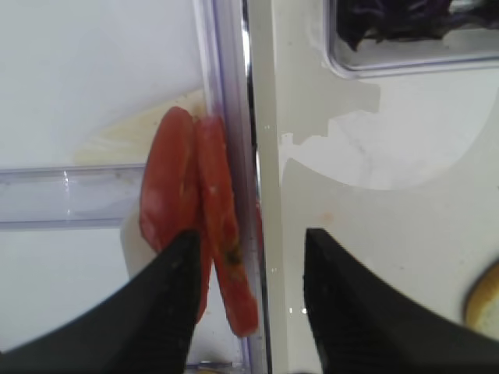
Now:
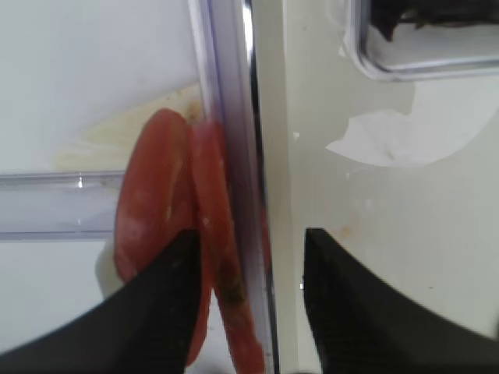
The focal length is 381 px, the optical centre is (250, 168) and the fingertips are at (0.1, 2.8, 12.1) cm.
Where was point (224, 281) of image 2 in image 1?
[225, 240]
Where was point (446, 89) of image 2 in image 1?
[405, 92]
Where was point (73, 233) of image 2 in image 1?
[90, 221]
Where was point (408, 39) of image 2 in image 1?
[370, 49]
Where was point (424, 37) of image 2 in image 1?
[383, 48]
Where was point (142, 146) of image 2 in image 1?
[160, 135]
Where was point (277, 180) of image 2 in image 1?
[268, 172]
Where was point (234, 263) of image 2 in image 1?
[233, 225]
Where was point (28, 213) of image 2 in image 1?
[47, 203]
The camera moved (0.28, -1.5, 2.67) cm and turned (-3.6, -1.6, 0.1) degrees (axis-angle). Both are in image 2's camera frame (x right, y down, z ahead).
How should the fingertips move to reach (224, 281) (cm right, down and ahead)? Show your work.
Same point in image 1: (225, 240)
Lens distortion: small
Corrected for the turn = (225, 240) rotated by (3.6, 1.6, -0.1) degrees = (236, 215)
Shift in y = 215 − 281 = -66 px
Pixels from centre = 215 − 168 = 47 px
Depth = (focal length × move down − pixels from centre × move ahead) ÷ shift = (381 × (-1.5) − 47 × 2.67) ÷ (-66) = (-571.5 − 125.49) ÷ (-66) = -696.99 ÷ (-66) = 10.6 cm
Right of the camera = (x − centre x) × depth ÷ focal length = (224 − 250) × 10.6 ÷ 381 = -0.7 cm
Down from the camera = (y − centre y) × depth ÷ focal length = (281 − 168) × 10.6 ÷ 381 = 3.1 cm
Offset = (right, down, depth) − fingertips = (-0.7, 3.1, 10.6) − (0.1, 2.8, 12.1) = (-0.8, 0.3, -1.5) cm
If I closed now, would that point be between the fingertips? yes
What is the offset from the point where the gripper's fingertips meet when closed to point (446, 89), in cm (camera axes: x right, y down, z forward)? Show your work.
Same point in image 1: (405, 92)
Lens distortion: small
Corrected for the turn = (405, 92) rotated by (3.6, 1.6, -0.1) degrees = (420, 65)
Shift in x = 420 − 446 = -26 px
Pixels from centre = 420 − 250 = 170 px
Depth = (focal length × move right − pixels from centre × move ahead) ÷ shift = (381 × 0.28 − 170 × 2.67) ÷ (-26) = (106.68 − 453.9) ÷ (-26) = -347.22 ÷ (-26) = 13.4 cm
Right of the camera = (x − centre x) × depth ÷ focal length = (446 − 250) × 13.4 ÷ 381 = 6.9 cm
Down from the camera = (y − centre y) × depth ÷ focal length = (89 − 168) × 13.4 ÷ 381 = -2.8 cm
Offset = (right, down, depth) − fingertips = (6.9, -2.8, 13.4) − (0.1, 2.8, 12.1) = (6.8, -5.6, 1.3) cm
If I closed now, would that point be between the fingertips? no
